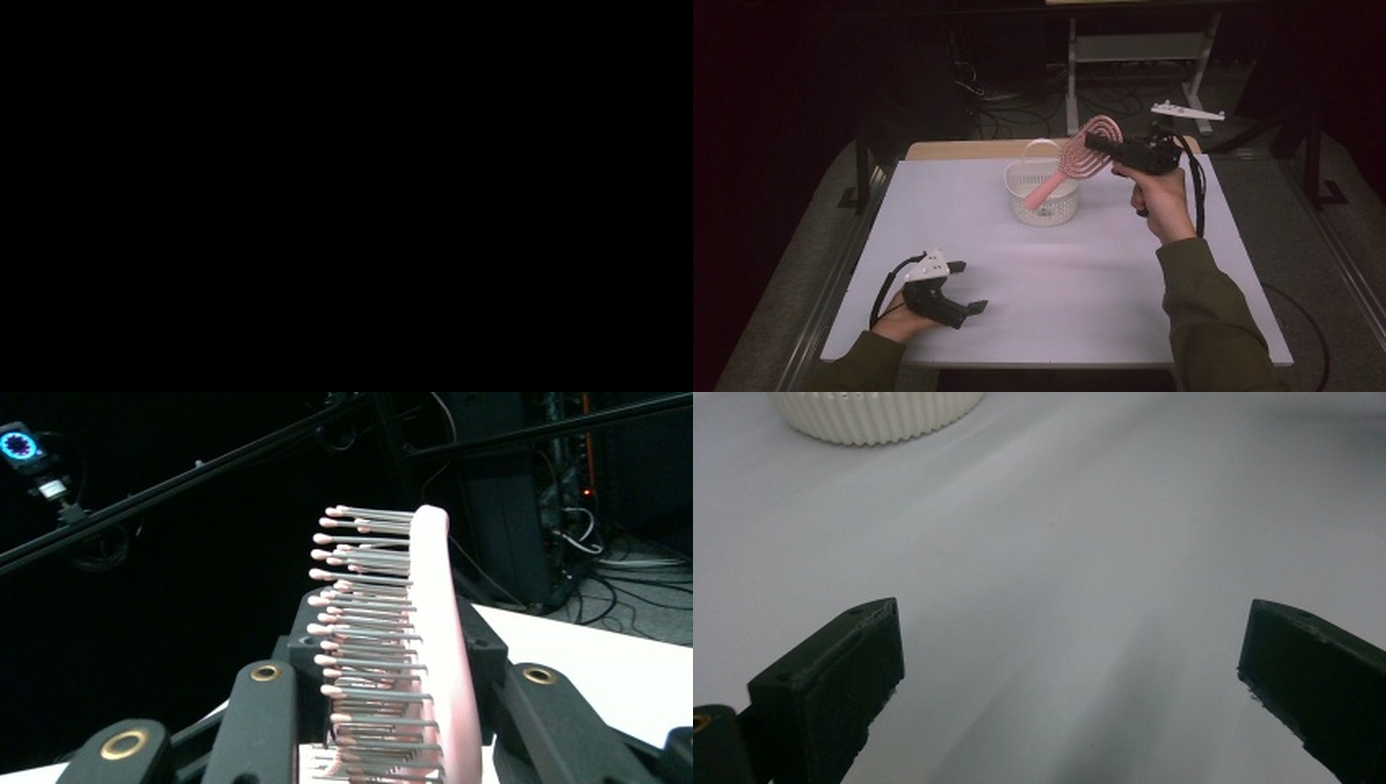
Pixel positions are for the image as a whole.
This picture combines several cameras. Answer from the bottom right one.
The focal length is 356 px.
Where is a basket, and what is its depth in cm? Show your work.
Position in the image: (876, 417)
Endpoints: (785, 418), (958, 418)
Apparent span = 958 - 785 = 173 px
Physical span ≈ 10.4 cm
Distance from the camera = focal length * physical span / apparent span = 356 * 10.4 / 173 = 21.4 cm
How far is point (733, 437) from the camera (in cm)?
22.0
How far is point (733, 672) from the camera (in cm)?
13.4
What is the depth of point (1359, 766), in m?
0.06
